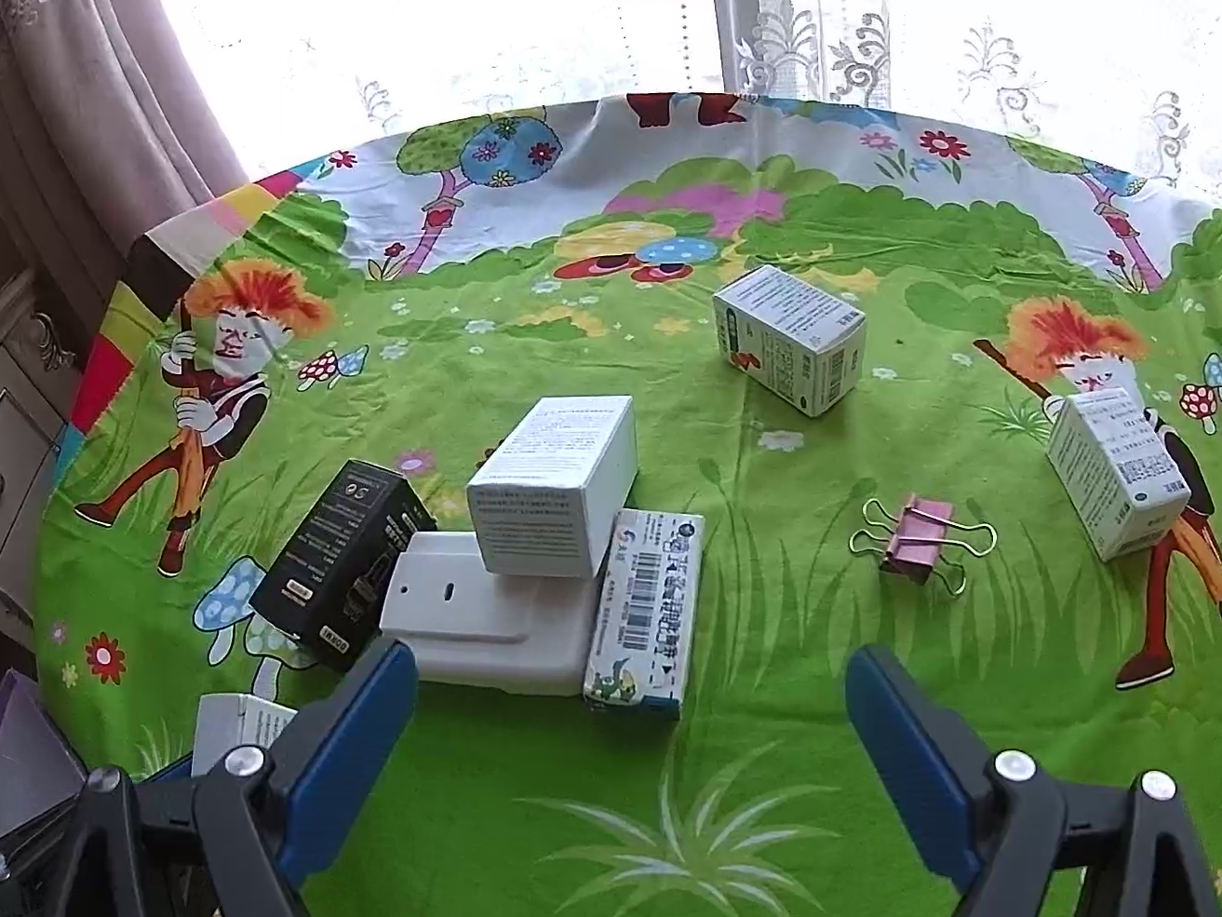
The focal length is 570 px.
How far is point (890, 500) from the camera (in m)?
0.23
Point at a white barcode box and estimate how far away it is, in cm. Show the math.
Position in the image: (647, 607)
Edges: (599, 605), (693, 617)
Span in the image = sqrt((693 - 599)^2 + (617 - 605)^2) = 95 px
Actual span: about 3.2 cm
Depth = focal length * actual span / span in the image = 570 * 3.2 / 95 = 19.2 cm
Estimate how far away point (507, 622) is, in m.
0.19
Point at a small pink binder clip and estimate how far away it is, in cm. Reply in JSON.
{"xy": [910, 539], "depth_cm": 19.4}
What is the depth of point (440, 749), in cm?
19.2
